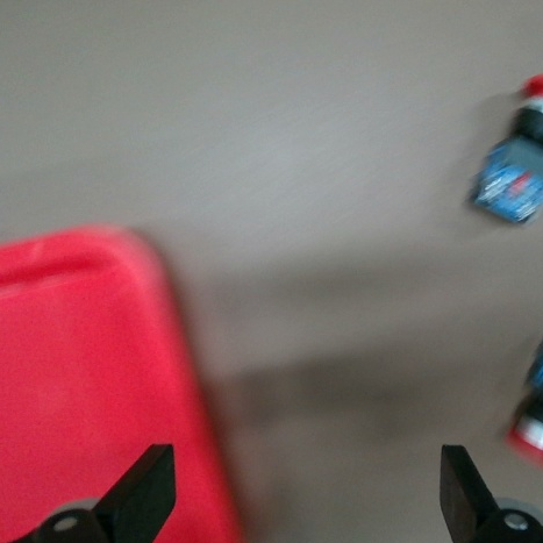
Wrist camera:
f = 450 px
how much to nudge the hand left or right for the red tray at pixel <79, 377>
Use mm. My estimate is 148 millimetres to the left.
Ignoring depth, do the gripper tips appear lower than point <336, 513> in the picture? No.
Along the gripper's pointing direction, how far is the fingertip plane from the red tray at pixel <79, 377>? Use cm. Something like 10.9 centimetres.
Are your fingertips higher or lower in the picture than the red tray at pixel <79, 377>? The fingertips are lower in the picture.
